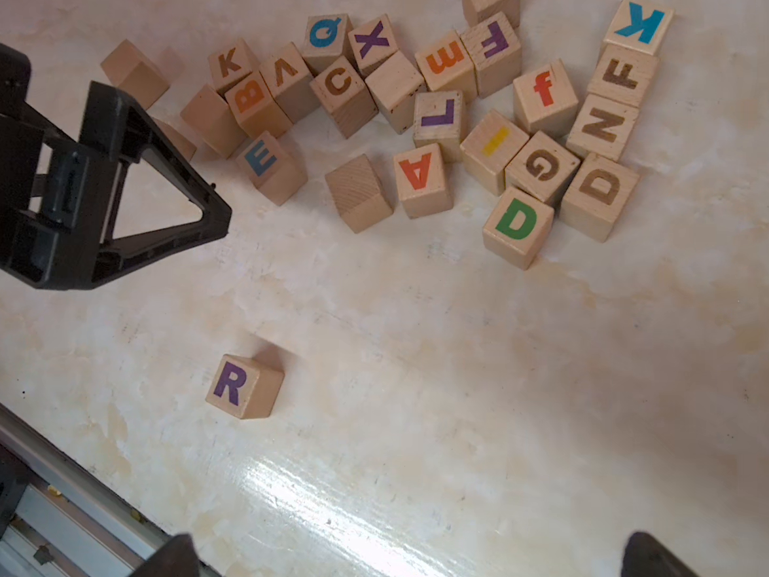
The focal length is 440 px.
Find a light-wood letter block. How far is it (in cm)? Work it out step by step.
Location: (243, 393)
Endpoints: (214, 375), (274, 401)
Apparent size = sqrt((274 - 214)^2 + (401 - 375)^2) = 65 px
Physical size ≈ 3.9 cm
Distance from the camera = focal length * physical size / apparent size = 440 * 3.9 / 65 = 26.4 cm
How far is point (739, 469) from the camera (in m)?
0.224
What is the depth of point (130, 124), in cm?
14.6
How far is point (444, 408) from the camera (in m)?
0.264
